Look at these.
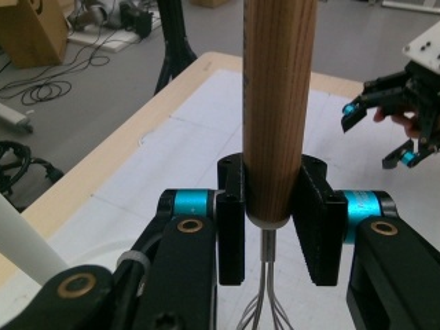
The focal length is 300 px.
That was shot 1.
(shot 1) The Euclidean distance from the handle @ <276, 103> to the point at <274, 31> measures 1.9 centimetres.
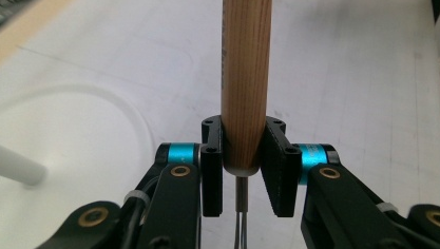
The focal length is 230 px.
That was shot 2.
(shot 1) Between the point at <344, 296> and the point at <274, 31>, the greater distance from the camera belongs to the point at <344, 296>.
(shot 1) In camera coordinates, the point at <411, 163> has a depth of 32.0 centimetres.
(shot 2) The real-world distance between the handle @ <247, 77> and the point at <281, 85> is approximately 19.0 centimetres.
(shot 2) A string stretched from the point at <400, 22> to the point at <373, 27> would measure 4.1 centimetres.
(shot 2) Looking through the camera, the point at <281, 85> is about 26.3 centimetres away.
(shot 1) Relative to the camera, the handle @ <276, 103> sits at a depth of 8.2 centimetres.
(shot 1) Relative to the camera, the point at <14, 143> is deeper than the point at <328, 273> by 119.2 centimetres.
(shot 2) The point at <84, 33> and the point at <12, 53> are 8.9 centimetres apart.
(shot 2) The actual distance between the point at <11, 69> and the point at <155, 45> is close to 17.6 centimetres.
